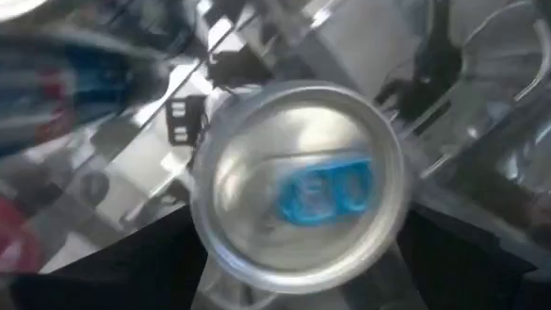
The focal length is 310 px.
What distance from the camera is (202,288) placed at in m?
0.223

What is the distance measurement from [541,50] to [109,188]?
30.9 centimetres

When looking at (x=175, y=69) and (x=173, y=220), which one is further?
(x=175, y=69)

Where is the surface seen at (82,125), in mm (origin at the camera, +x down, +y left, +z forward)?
(-18, 117, 185)

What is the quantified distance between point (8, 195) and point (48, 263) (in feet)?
0.169

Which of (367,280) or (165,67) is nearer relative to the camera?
(165,67)

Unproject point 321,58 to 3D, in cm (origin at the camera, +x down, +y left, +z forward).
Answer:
(-6.1, -2.9, 19.3)

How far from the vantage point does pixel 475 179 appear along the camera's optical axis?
231 mm

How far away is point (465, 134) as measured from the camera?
0.220 meters

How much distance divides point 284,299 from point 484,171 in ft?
0.601

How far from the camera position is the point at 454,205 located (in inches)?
9.23

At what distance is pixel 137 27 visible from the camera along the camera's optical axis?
0.175 m

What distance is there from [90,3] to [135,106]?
0.190ft

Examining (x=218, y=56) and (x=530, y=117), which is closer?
(x=218, y=56)

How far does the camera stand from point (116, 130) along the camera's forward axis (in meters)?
0.188

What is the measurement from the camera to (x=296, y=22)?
186mm

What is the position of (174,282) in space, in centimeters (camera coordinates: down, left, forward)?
(3.2, 2.6, 7.7)

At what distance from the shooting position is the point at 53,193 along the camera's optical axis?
0.193 m

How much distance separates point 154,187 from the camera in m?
0.200

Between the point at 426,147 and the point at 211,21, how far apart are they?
6.60 inches

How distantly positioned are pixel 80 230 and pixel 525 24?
33.0cm

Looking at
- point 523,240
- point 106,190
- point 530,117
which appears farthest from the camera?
point 523,240

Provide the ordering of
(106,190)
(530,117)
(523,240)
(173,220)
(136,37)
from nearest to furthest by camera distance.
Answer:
1. (173,220)
2. (136,37)
3. (106,190)
4. (530,117)
5. (523,240)
